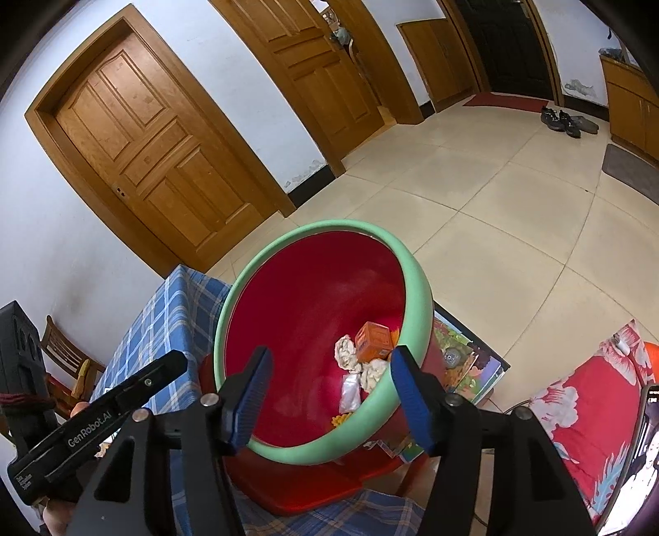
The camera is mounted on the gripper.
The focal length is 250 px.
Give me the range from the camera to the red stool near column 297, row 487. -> 20.8 centimeters
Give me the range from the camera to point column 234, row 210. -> 165.6 centimeters
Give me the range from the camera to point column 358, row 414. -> 13.7 centimeters
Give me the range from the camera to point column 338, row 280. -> 34.4 centimeters
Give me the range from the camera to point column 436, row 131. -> 146.4 centimeters
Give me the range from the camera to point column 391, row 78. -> 148.0 centimeters
